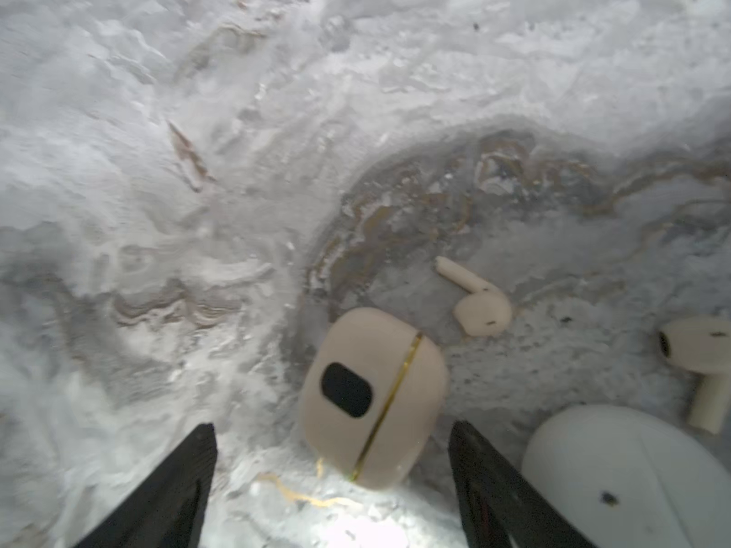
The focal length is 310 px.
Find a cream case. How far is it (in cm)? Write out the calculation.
Position in the image: (371, 398)
Edges: (310, 367), (432, 429)
Size in the image = √((432 - 310)² + (429 - 367)²) = 137 px
True size ≈ 4.5 cm
Depth = focal length × true size / size in the image = 310 × 4.5 / 137 = 10.2 cm
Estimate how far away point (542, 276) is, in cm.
11.0
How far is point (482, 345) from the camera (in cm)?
11.3
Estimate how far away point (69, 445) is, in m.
0.168
